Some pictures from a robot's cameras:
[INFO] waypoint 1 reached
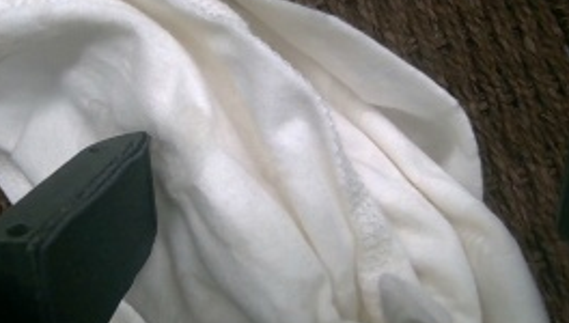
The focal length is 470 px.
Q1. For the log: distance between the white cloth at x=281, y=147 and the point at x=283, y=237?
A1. Roughly 1.6 centimeters in a straight line.

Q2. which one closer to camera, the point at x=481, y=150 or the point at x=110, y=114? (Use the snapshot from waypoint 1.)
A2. Should be the point at x=110, y=114.

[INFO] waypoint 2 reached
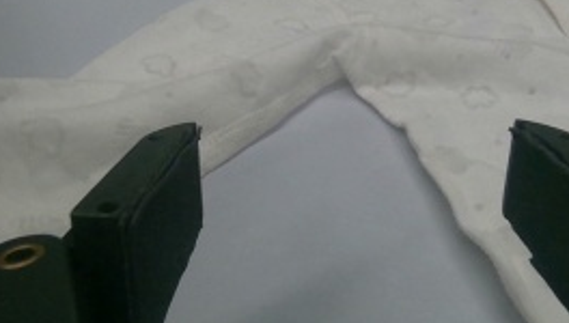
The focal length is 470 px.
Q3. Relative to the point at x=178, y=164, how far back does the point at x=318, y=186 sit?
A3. Depth difference is 8.1 centimeters.

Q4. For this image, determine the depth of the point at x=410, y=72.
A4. Looks like 19.4 centimeters.

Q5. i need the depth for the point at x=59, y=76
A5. About 20.4 centimeters from the camera.

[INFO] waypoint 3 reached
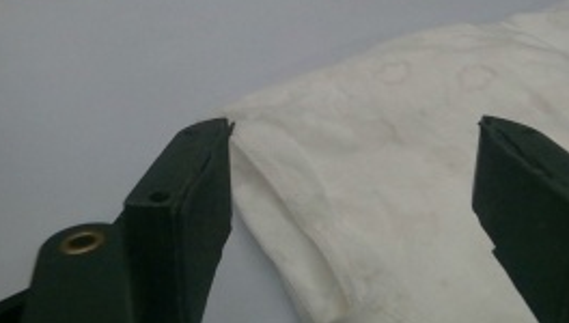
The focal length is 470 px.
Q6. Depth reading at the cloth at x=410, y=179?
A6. I'd estimate 18.2 centimeters.

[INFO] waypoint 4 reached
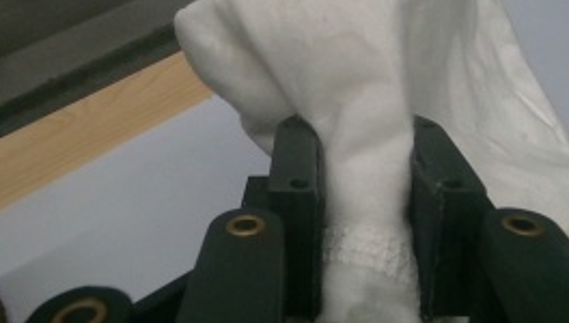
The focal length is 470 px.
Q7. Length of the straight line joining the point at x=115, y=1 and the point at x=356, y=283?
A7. It's about 164.9 centimeters.

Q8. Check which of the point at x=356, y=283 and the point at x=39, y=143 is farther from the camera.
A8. Farther: the point at x=39, y=143

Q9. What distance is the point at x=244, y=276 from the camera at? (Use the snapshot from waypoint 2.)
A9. Around 14.3 centimeters.

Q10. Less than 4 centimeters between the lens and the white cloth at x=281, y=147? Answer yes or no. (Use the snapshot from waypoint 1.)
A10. No

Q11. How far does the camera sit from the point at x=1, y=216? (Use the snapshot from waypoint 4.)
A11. Maybe 35.3 centimeters.

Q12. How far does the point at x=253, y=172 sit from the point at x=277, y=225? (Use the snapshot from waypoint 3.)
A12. Roughly 2.7 centimeters.

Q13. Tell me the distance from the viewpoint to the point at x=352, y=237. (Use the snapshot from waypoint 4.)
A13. The point at x=352, y=237 sits about 8.8 centimeters away.

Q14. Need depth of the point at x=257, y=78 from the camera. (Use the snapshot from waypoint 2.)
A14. About 17.6 centimeters.

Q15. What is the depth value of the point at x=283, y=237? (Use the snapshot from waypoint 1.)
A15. Around 7.9 centimeters.

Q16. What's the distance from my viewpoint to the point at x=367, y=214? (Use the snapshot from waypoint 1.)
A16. I'd say 8.1 centimeters.

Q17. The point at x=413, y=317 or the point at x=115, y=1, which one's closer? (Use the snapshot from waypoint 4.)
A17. The point at x=413, y=317, it seems.

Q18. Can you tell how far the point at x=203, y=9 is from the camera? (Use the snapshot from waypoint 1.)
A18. Close to 8.1 centimeters.

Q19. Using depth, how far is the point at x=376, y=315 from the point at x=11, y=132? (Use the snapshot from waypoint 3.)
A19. That's roughly 17.5 centimeters.

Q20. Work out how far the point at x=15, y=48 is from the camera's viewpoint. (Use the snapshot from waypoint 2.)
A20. Its depth is about 21.9 centimeters.

